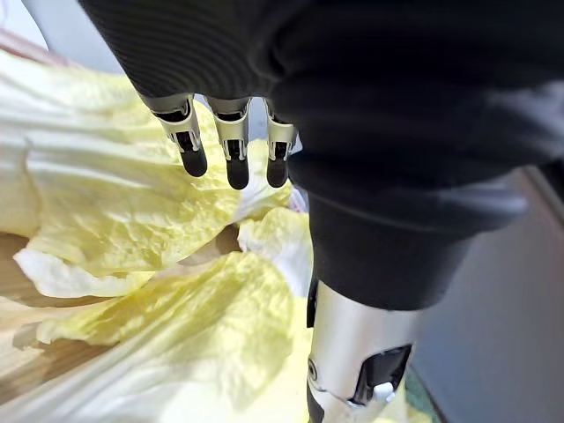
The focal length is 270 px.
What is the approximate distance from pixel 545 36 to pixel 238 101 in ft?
0.286

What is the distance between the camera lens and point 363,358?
0.062m

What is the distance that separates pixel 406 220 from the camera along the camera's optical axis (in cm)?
4.5

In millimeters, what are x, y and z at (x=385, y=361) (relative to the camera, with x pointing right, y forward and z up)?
(22, 63, -33)

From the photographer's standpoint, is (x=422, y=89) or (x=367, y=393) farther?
(x=367, y=393)

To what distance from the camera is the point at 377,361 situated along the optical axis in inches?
2.46

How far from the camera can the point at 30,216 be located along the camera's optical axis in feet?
0.530

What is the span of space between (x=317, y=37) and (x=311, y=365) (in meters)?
0.090

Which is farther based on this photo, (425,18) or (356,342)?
(356,342)

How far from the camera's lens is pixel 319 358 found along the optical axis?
0.070m

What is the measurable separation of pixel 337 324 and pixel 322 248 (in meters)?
0.020

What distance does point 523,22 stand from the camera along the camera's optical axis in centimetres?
3.9

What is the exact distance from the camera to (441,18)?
0.131 ft

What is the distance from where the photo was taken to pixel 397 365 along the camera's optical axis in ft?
0.213

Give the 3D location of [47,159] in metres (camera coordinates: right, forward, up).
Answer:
(-0.119, 0.131, 0.030)

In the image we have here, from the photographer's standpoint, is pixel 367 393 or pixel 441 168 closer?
pixel 441 168

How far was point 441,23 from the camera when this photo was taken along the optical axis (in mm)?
40

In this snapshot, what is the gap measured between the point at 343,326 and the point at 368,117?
0.146 feet

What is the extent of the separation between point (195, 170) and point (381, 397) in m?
0.142

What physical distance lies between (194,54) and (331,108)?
3.7cm

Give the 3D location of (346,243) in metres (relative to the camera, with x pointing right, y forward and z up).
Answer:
(0.011, 0.052, -0.005)
